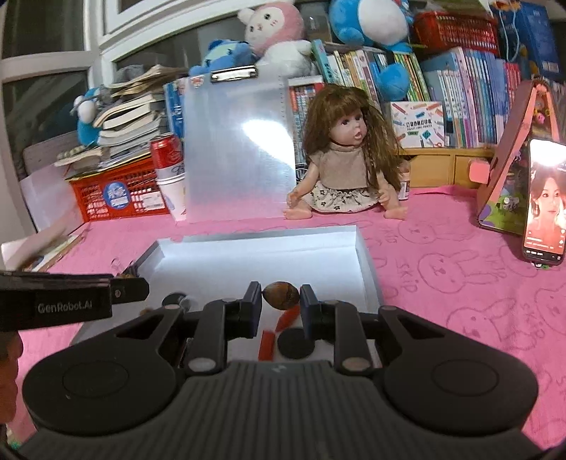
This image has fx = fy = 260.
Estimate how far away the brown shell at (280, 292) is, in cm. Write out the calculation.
True size ~ 1.7 cm
Edge pixels: (280, 281), (280, 310)
Apparent size = 310 - 281 = 29 px
Depth = focal length * true size / apparent size = 260 * 1.7 / 29 = 15.2 cm
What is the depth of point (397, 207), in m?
0.405
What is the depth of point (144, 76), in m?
0.451
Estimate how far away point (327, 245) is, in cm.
34.6
